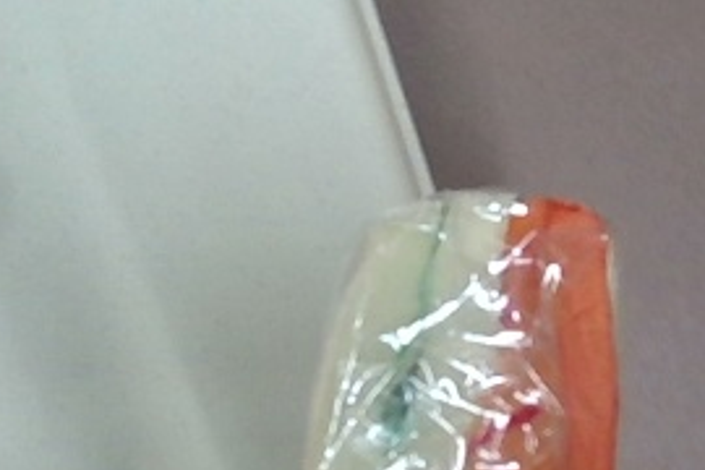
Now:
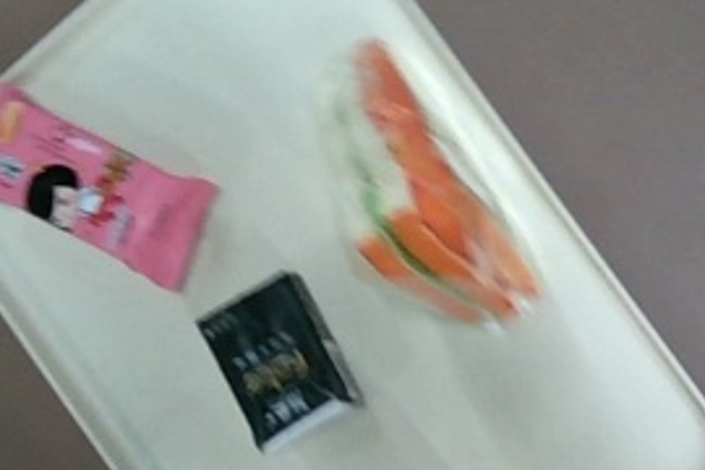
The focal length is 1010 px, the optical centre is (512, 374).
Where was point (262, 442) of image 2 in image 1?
out of view
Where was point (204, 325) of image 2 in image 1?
out of view
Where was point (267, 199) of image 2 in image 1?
out of view
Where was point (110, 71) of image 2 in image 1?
out of view
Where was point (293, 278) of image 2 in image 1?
out of view
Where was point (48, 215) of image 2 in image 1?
out of view
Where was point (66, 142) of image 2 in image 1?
out of view
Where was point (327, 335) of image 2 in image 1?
out of view
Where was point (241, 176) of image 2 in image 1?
out of view
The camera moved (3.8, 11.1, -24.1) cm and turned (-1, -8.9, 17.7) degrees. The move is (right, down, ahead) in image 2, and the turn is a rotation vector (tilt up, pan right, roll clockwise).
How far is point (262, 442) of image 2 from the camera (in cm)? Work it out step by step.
Match in image 1: out of view, so can't triangulate
Estimated depth ≈ 48.5 cm
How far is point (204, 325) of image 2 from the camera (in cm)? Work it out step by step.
Match in image 1: out of view, so can't triangulate
Estimated depth ≈ 48.8 cm
